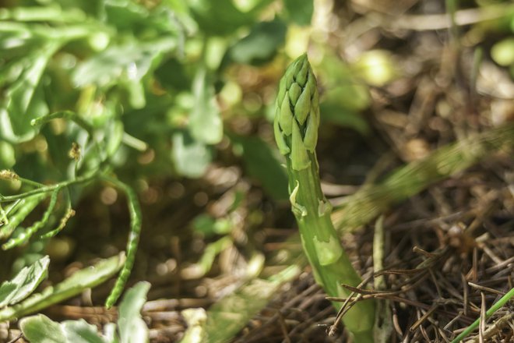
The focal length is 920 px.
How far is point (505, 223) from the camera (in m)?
0.410
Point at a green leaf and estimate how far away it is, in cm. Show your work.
Pixel: (122, 62)
Opposite edges: (72, 79), (176, 44)
Apparent size = sqrt((176 - 72)^2 + (79 - 44)^2) = 110 px
Real size: about 4.9 cm
Depth = focal length * real size / apparent size = 920 * 4.9 / 110 = 41.0 cm
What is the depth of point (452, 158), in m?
0.449
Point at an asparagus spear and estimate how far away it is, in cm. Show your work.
Pixel: (311, 195)
Opposite edges: (287, 68), (355, 340)
Apparent size = sqrt((355 - 287)^2 + (340 - 68)^2) = 280 px
Real size: about 10.6 cm
Depth = focal length * real size / apparent size = 920 * 10.6 / 280 = 34.8 cm
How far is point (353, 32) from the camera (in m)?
0.555
